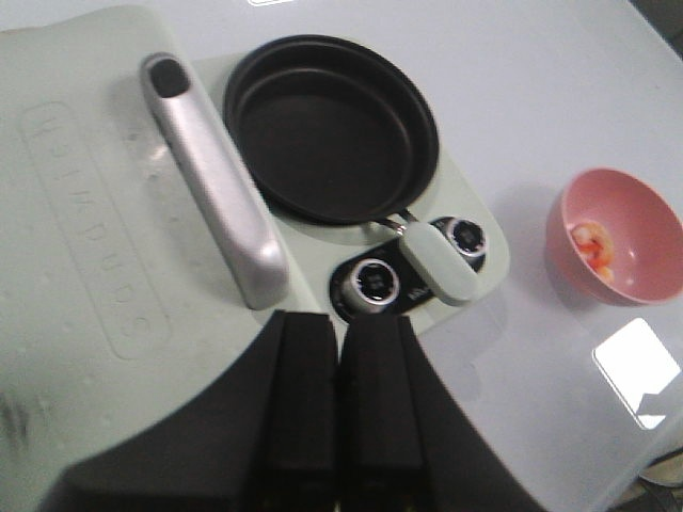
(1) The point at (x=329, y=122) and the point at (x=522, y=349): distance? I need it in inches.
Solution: Roughly 9.8 inches in a straight line.
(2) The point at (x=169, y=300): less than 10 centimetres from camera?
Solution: No
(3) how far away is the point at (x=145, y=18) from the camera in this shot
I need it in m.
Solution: Looks like 0.323 metres.
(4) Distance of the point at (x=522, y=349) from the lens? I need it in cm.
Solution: I'd estimate 44.4 centimetres.
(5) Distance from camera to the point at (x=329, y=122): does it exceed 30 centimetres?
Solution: Yes
